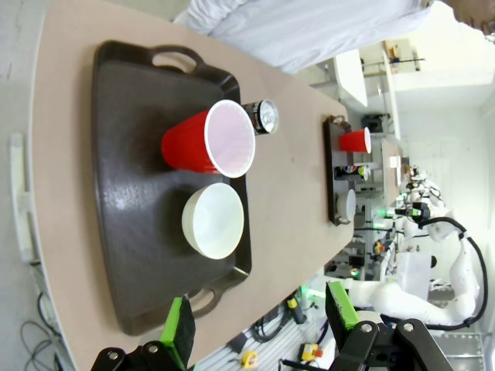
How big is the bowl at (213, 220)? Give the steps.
Real span ≈ 11.1 cm
Edges: (212, 184), (212, 258)
Span in the image = 258 − 184 = 74 px
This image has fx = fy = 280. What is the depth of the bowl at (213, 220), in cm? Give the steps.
Distance from the camera = focal length × real span / span in the image = 280 × 11.1 / 74 = 42.0 cm
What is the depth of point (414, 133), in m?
4.700
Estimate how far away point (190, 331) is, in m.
0.119
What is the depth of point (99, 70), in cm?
31.6
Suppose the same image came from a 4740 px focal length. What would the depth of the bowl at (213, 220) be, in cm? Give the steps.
Distance from the camera = focal length × real span / span in the image = 4740 × 11.1 / 74 = 711.0 cm
